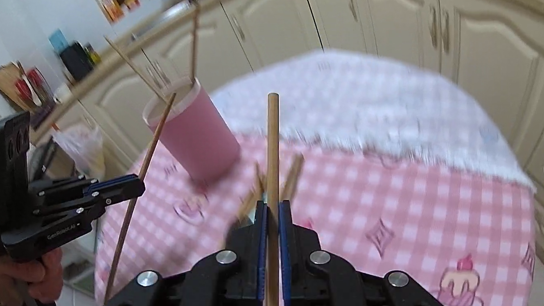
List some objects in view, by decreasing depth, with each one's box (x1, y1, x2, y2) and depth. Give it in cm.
- white plastic bag: [52, 124, 105, 179]; 99.0 cm
- pink cup: [143, 80, 241, 182]; 27.1 cm

